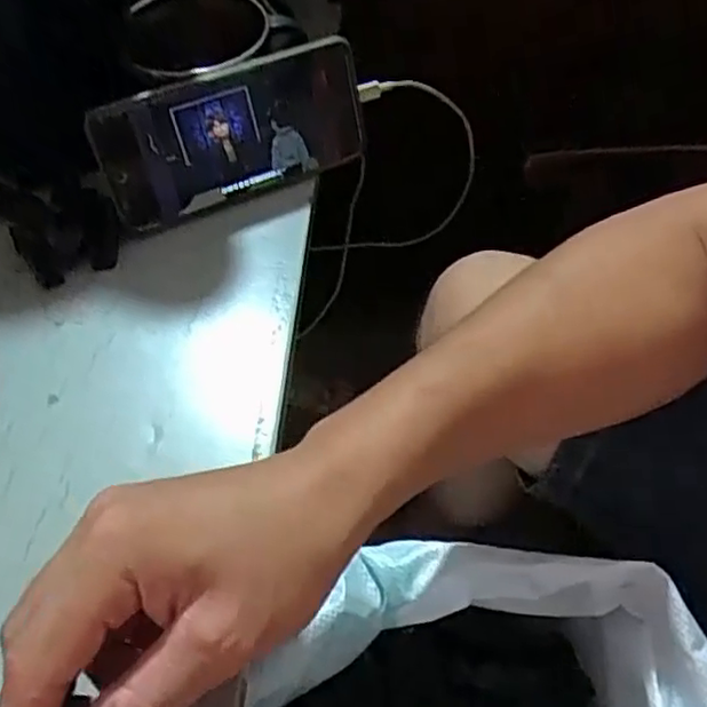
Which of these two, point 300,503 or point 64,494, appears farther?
point 64,494

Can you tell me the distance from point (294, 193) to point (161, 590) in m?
0.287

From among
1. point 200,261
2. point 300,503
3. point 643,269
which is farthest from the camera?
point 200,261

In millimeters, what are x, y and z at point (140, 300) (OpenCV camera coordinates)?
(-120, -30, 411)

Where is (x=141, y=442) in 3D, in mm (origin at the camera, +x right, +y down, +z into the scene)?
(-105, 44, 361)

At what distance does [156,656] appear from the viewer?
23.4 centimetres

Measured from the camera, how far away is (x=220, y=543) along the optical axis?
0.789 feet

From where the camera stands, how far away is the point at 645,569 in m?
0.370

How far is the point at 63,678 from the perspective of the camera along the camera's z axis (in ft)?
0.737

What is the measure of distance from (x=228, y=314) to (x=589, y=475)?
219 mm

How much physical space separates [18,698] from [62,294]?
0.246m

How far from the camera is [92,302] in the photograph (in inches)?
16.16

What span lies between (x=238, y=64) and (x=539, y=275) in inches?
8.39

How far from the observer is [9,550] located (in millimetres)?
331

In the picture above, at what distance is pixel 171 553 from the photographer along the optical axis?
0.234 meters

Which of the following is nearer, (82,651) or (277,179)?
(82,651)

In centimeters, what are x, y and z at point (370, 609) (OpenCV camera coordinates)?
(0.9, 13.5, 38.4)

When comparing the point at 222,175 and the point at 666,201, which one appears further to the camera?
the point at 222,175

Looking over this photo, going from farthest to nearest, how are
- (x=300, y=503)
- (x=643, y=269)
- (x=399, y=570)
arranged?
(x=399, y=570), (x=643, y=269), (x=300, y=503)

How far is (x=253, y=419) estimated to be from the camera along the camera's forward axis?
366 millimetres

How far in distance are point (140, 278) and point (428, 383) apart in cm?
20.3

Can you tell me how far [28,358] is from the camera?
388 millimetres

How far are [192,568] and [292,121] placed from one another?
0.295 metres
